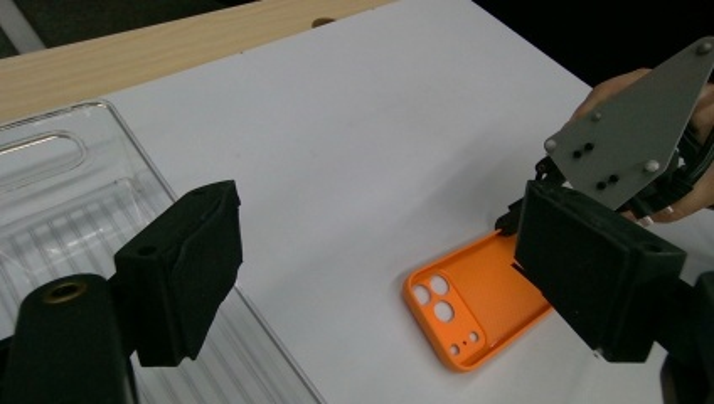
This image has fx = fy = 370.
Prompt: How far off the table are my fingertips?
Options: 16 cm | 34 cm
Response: 16 cm

